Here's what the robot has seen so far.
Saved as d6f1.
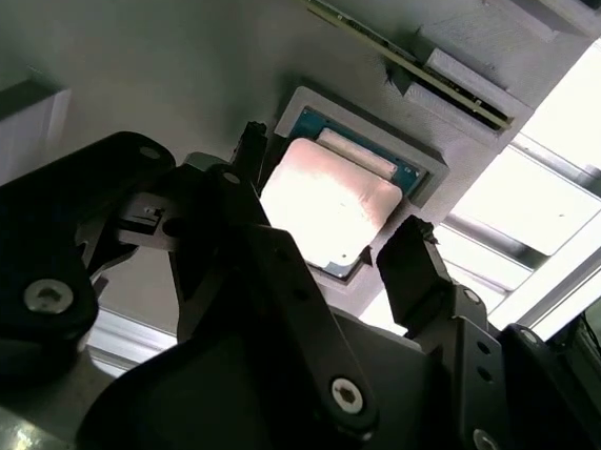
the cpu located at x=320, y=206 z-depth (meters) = 0.145
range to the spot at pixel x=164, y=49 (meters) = 0.133
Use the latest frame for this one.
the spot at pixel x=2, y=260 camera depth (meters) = 0.063
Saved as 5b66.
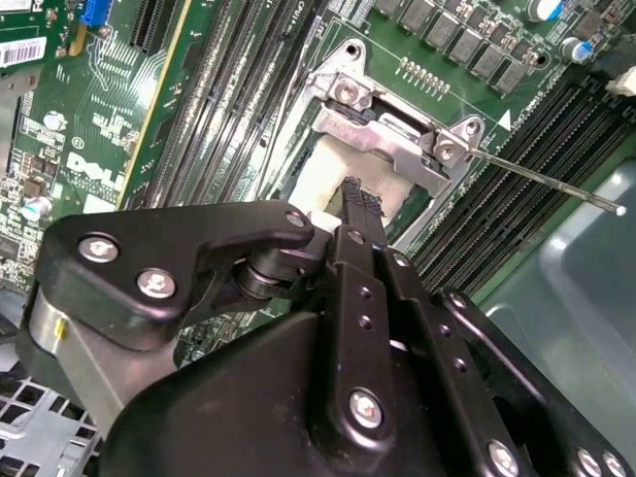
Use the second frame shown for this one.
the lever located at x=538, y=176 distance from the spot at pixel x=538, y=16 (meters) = 0.057
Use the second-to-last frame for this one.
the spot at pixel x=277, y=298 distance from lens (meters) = 0.074
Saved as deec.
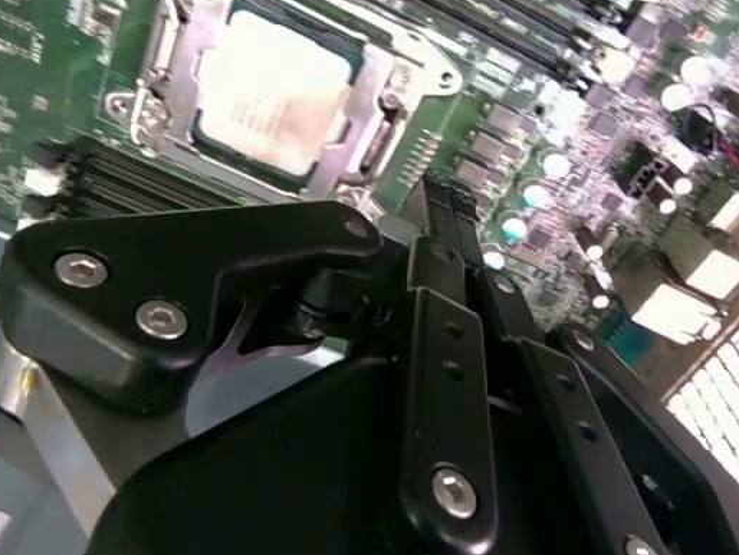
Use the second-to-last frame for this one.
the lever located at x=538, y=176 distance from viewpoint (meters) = 0.123
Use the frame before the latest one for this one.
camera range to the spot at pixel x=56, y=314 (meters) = 0.070
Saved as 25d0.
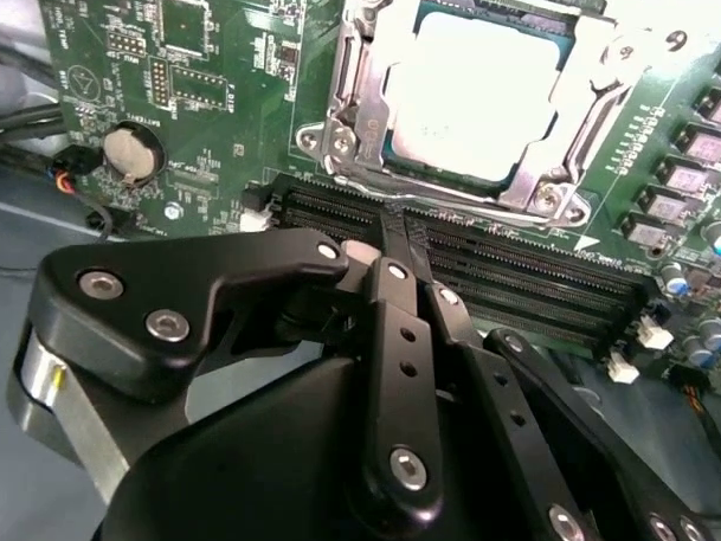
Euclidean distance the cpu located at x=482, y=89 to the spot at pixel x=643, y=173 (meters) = 0.059
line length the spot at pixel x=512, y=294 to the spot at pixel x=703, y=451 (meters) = 0.090
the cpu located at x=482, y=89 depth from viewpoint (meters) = 0.134
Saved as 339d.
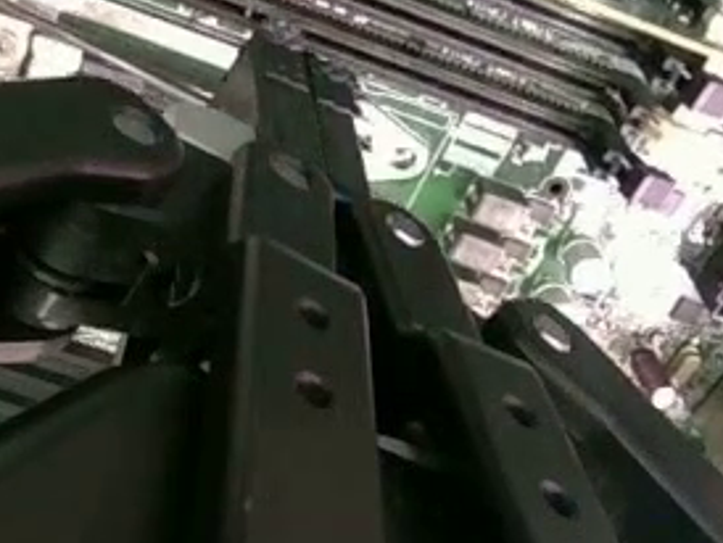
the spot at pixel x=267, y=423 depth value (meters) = 0.076
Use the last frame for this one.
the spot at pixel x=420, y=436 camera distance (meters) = 0.098
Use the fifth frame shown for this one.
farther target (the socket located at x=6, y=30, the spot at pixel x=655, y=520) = socket located at x=6, y=30
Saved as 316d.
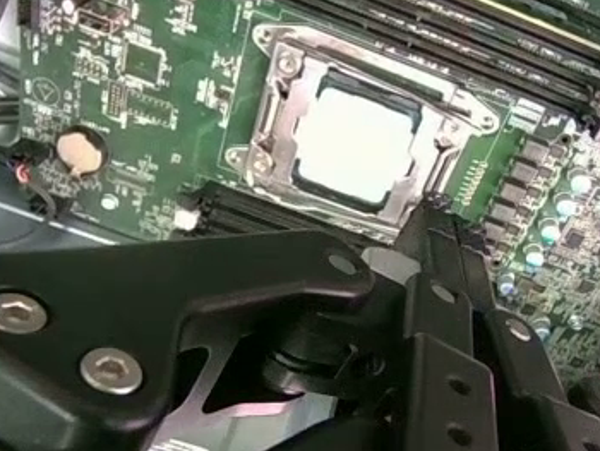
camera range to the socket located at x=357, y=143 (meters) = 0.282
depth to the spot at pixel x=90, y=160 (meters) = 0.318
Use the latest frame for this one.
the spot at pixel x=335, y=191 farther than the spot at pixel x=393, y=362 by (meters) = 0.199
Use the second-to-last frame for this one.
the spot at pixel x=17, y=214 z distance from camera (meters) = 0.097
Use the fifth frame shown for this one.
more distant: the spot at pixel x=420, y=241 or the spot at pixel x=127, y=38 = spot at pixel x=127, y=38
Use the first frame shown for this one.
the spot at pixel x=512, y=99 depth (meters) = 0.113
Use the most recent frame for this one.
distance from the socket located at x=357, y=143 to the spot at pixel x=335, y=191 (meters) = 0.026
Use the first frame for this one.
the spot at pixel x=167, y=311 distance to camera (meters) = 0.196
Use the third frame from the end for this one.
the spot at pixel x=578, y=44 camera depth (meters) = 0.124
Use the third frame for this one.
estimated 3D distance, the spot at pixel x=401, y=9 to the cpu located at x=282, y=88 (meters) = 0.044
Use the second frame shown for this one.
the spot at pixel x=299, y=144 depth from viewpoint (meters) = 0.167
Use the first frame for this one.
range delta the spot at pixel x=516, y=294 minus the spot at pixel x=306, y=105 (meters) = 0.063
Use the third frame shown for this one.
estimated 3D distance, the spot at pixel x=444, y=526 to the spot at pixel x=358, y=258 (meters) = 0.057
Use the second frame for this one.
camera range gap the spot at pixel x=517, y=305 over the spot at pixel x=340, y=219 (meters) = 0.048
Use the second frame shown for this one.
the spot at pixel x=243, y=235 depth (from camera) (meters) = 0.096
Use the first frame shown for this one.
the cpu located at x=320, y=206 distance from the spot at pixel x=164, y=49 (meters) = 0.072
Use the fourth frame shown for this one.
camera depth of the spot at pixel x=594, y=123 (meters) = 0.136
